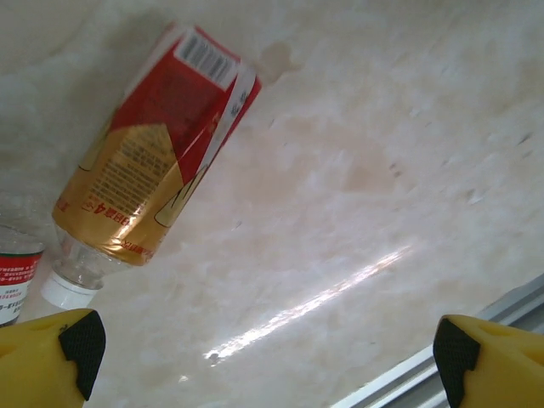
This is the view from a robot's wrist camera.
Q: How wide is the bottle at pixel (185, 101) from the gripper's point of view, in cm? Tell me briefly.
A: The width of the bottle at pixel (185, 101) is 6.2 centimetres.
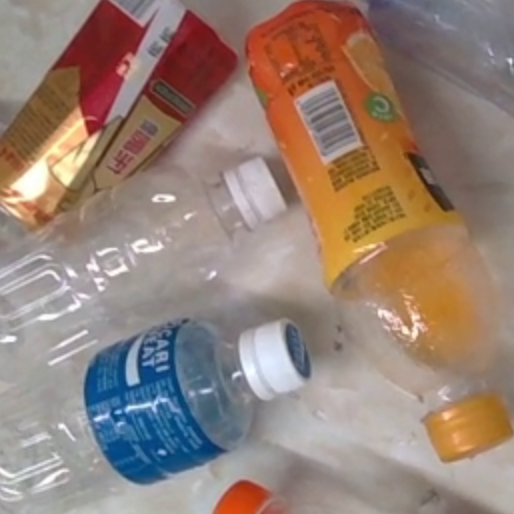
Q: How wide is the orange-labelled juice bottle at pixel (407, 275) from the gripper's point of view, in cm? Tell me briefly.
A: The width of the orange-labelled juice bottle at pixel (407, 275) is 5.5 centimetres.
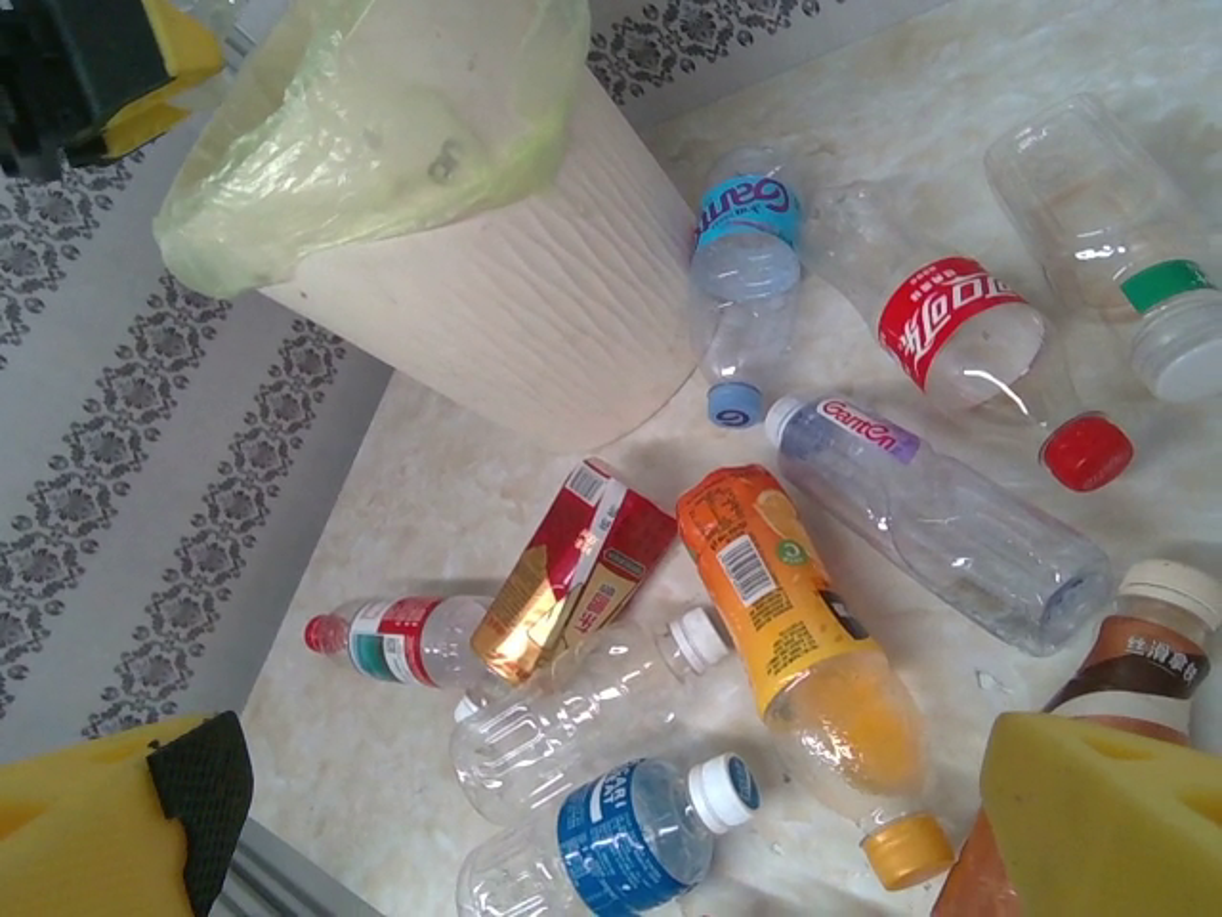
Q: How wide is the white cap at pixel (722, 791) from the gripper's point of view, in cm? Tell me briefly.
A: The width of the white cap at pixel (722, 791) is 3.0 centimetres.
